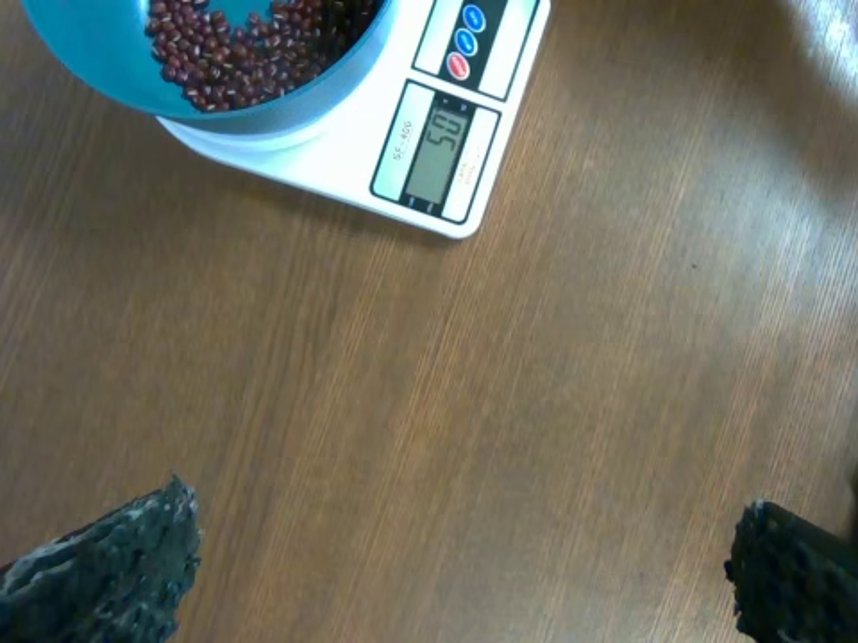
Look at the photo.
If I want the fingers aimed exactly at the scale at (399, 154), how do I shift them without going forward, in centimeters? 4.1 to the left, 1.5 up
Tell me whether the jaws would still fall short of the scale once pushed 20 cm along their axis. yes
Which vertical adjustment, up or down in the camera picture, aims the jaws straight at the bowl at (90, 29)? up
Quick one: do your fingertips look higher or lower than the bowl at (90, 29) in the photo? lower
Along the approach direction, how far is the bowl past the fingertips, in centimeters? 22.8
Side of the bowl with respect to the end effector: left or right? left
